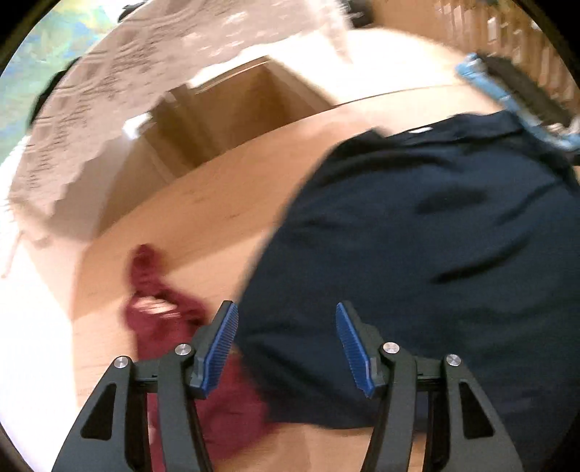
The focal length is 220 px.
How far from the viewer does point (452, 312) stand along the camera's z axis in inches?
6.40

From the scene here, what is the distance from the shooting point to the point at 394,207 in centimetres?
22.5

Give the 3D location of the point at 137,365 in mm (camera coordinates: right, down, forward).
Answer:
(-57, 46, 62)

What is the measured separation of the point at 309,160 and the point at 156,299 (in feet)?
0.929

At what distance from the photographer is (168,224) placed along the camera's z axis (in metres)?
0.346

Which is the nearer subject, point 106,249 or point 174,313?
point 174,313

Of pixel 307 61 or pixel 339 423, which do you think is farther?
pixel 307 61

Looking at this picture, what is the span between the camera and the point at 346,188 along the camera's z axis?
24.3cm

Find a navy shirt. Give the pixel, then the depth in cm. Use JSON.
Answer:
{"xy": [416, 236], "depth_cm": 20.9}

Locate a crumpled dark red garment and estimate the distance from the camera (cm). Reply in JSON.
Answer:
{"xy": [159, 320], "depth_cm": 21.9}

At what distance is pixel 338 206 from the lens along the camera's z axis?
235 mm

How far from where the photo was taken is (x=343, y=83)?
40.0cm

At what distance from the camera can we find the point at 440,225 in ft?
0.666

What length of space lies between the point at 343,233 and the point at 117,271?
1.368ft

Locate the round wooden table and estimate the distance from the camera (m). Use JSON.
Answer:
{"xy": [203, 203], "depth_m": 0.337}

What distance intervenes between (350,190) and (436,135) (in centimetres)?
17.8

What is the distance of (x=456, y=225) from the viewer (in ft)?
0.644

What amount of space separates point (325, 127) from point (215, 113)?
0.727 m

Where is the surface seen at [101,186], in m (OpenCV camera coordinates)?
(-0.648, -0.205, 0.569)

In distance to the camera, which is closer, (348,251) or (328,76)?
(348,251)
